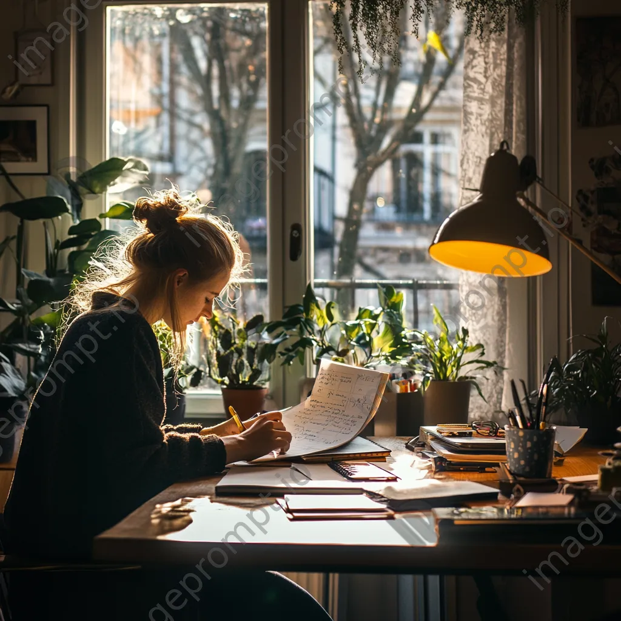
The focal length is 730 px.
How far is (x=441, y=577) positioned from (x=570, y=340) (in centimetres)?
84

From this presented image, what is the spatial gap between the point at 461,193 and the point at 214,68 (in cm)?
101

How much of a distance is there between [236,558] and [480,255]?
0.92 m

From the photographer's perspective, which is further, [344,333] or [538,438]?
[344,333]

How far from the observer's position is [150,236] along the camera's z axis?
1590 mm

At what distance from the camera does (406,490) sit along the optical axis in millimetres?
1183

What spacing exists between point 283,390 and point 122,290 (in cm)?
110

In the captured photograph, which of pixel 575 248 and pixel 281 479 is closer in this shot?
pixel 281 479

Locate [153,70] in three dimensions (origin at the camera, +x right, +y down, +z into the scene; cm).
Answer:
(-57, -88, 265)

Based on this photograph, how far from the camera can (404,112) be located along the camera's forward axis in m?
2.55

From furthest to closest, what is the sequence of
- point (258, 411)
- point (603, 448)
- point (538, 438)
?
point (258, 411) > point (603, 448) > point (538, 438)

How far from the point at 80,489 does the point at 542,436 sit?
82cm

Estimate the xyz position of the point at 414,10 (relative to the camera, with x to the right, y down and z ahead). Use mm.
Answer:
(272, -785, 1901)

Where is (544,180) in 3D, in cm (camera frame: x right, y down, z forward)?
(77, -43, 240)

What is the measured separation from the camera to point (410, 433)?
207 centimetres

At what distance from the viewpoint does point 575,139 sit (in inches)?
91.4

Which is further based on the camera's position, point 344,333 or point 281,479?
point 344,333

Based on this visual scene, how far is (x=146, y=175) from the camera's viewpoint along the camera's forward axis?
8.18ft

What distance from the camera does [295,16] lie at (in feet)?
8.32

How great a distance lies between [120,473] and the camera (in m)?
1.27

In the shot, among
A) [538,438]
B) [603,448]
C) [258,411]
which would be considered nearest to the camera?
[538,438]

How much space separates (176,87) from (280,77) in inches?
15.6

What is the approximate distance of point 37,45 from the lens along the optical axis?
8.42ft
